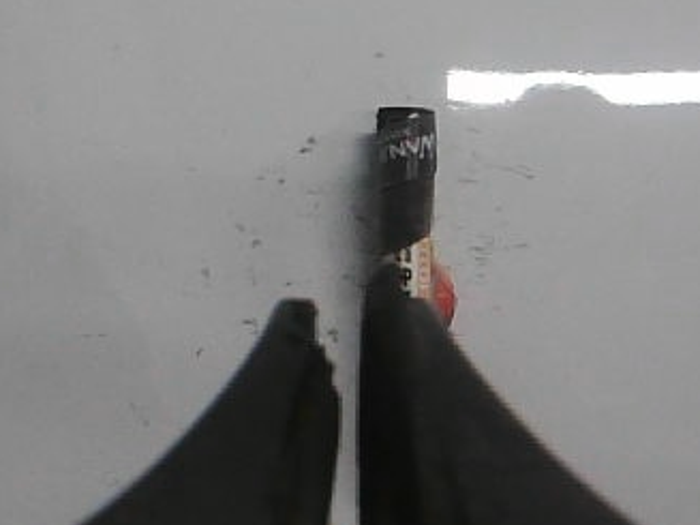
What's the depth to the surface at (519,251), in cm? 37.8
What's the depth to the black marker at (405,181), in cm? 34.9
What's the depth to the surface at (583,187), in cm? 37.5
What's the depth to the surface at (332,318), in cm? 38.2
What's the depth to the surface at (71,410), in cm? 38.8
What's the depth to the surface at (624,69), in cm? 36.8
